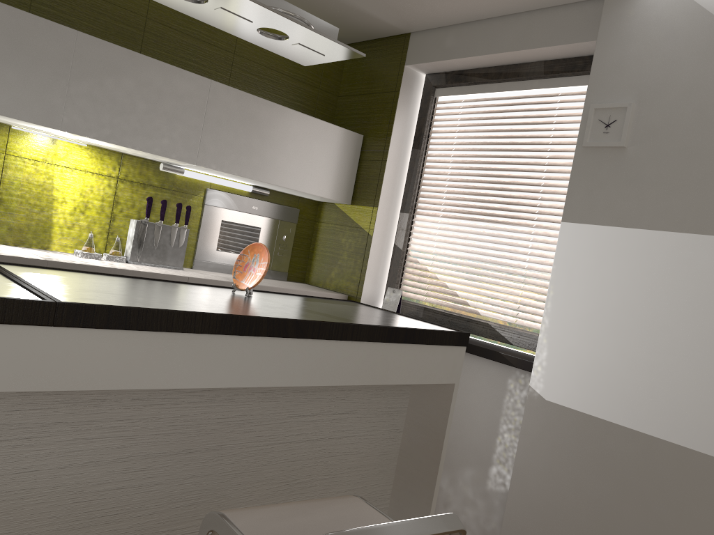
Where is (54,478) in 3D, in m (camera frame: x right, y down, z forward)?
(-0.77, 0.54, 1.57)

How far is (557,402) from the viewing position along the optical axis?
2.58 metres

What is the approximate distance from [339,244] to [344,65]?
1.19 m

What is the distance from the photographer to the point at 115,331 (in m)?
1.41

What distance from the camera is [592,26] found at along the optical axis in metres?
2.79

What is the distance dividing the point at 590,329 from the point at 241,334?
1.53m

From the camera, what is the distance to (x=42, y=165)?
292 centimetres

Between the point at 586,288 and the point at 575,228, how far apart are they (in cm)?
26

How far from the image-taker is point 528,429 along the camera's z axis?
266cm

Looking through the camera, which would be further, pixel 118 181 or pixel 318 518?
pixel 118 181

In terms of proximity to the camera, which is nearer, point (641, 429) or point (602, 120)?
point (641, 429)

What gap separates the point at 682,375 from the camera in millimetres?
2242

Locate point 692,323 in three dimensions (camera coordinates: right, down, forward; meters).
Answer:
(1.22, 0.20, 2.24)

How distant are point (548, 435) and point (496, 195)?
1.29 m

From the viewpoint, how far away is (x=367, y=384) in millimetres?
1990

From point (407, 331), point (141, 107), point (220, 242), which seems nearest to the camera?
point (407, 331)

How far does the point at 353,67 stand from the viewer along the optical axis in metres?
3.96

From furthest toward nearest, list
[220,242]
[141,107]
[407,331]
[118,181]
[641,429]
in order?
1. [220,242]
2. [118,181]
3. [141,107]
4. [641,429]
5. [407,331]

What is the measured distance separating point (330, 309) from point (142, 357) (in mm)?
889

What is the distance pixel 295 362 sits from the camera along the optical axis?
5.84 feet

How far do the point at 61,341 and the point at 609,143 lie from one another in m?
2.15

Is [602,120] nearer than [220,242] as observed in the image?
Yes

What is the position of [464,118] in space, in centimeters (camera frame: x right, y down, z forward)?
(61, -85, 351)
